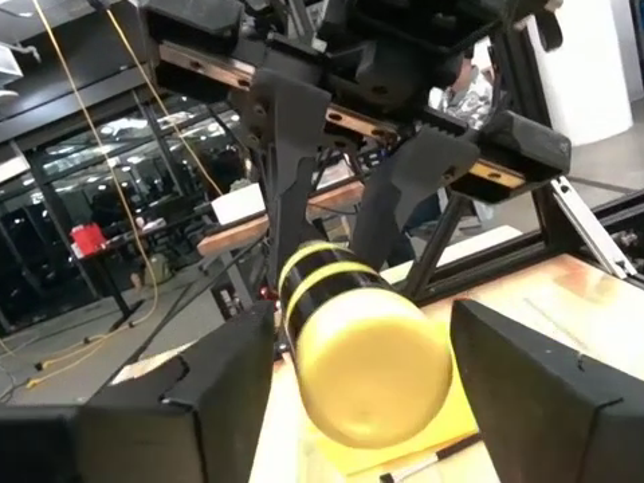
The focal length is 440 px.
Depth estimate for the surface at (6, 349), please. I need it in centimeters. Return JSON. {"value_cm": 453.2}
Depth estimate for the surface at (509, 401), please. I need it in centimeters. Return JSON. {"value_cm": 7.9}
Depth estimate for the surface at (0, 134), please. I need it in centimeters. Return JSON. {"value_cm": 432.1}
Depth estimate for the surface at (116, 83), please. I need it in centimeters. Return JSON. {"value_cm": 431.4}
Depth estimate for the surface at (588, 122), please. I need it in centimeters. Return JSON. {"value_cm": 376.7}
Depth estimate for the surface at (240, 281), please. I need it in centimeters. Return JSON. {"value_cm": 209.3}
